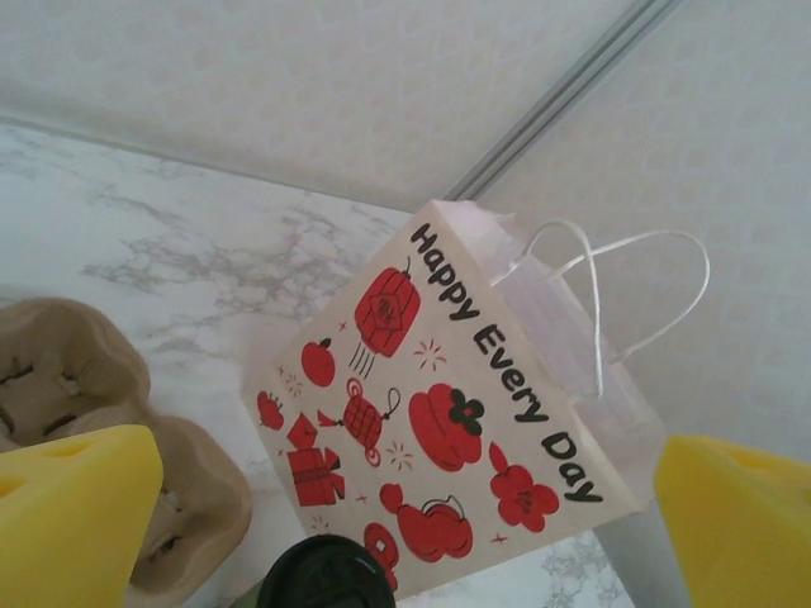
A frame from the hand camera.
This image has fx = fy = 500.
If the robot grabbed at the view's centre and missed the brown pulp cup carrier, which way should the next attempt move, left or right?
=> Left.
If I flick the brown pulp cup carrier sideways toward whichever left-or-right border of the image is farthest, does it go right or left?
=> Right.
